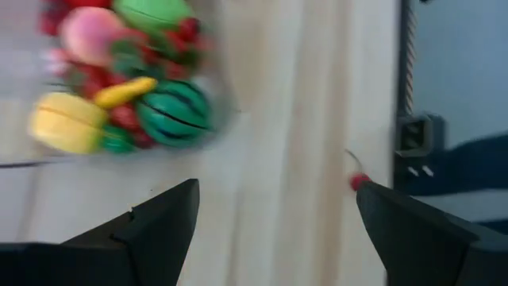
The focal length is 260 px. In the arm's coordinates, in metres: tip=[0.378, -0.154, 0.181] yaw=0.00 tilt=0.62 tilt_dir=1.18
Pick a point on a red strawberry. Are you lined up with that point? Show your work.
Red strawberry: at (122, 115)
Where the gripper would land if it went straight down: (223, 196)
Gap right in the picture ≈ -0.097 m
Gap up in the picture ≈ 0.069 m
Picture right, in the arm's axes = (cos(yaw), sin(yaw)) = (cos(0.00), sin(0.00)) = (1.000, 0.000)
Picture up, in the arm's axes = (-sin(yaw), cos(yaw)) = (0.000, 1.000)
Move = gap right × picture right + gap up × picture up = -0.097 × (1.000, 0.000) + 0.069 × (0.000, 1.000) = (-0.097, 0.069) m
Goal = tip + move = (0.378, -0.154) + (-0.097, 0.069) = (0.281, -0.085) m
Distance to move = √((-0.097)² + 0.069²) = 0.119 m
Lined up (within 0.02 m)? 0.119 ≥ 0.02, so no
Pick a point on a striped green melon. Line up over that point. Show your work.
Striped green melon: at (173, 111)
Where the gripper would land if it went straight down: (223, 196)
Gap right in the picture ≈ -0.052 m
Gap up in the picture ≈ 0.067 m
Picture right, in the arm's axes = (cos(yaw), sin(yaw)) = (cos(0.00), sin(0.00)) = (1.000, 0.000)
Picture up, in the arm's axes = (-sin(yaw), cos(yaw)) = (0.000, 1.000)
Move = gap right × picture right + gap up × picture up = -0.052 × (1.000, 0.000) + 0.067 × (0.000, 1.000) = (-0.052, 0.067) m
Goal = tip + move = (0.378, -0.154) + (-0.052, 0.067) = (0.326, -0.087) m
Distance to move = √((-0.052)² + 0.067²) = 0.085 m
Lined up already (within 0.02 m)? 0.085 ≥ 0.02, so no
